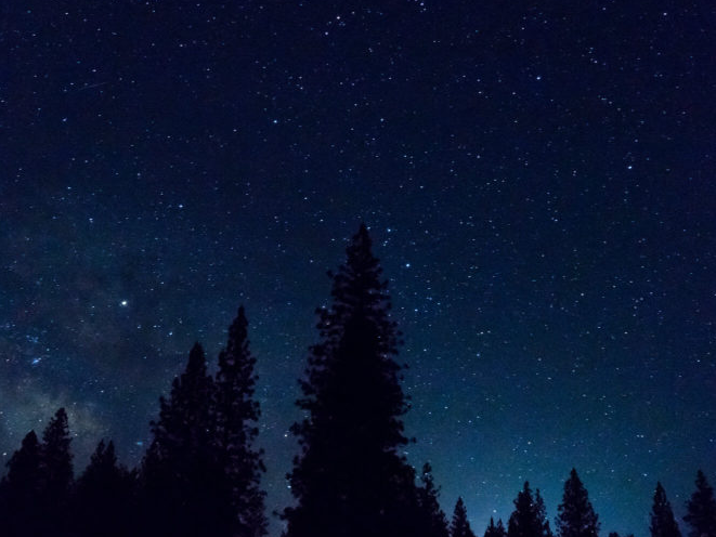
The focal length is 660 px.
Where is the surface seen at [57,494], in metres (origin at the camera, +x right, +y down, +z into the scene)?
(-19.76, 14.89, 42.96)

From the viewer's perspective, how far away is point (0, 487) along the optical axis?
59904mm

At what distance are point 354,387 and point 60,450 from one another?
123 ft

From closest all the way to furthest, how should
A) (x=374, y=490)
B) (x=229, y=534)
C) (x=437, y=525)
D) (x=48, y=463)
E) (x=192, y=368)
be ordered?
(x=374, y=490) < (x=229, y=534) < (x=192, y=368) < (x=48, y=463) < (x=437, y=525)

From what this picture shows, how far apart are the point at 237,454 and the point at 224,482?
5.54ft

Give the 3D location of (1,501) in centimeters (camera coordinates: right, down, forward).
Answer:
(-2753, 1806, 5033)

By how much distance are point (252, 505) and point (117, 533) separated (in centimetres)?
697

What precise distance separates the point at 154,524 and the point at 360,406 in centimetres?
1265

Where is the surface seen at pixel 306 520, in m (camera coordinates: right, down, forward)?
(-2.11, 10.14, 26.44)

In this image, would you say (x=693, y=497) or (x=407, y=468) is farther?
(x=693, y=497)

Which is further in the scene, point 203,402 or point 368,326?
point 203,402

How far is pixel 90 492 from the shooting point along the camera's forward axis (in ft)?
121

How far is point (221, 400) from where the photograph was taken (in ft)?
114

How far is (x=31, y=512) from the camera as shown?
39957mm

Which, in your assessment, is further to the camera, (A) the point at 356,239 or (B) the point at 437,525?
(B) the point at 437,525

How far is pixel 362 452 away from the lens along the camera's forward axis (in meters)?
27.2

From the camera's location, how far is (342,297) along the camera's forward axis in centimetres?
3005

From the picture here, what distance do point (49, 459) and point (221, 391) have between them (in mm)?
25828

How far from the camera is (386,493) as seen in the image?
27.0 m

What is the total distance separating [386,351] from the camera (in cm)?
2939

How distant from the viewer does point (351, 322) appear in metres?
29.7

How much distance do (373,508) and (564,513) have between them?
5990 cm

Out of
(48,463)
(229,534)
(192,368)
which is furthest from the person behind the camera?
(48,463)
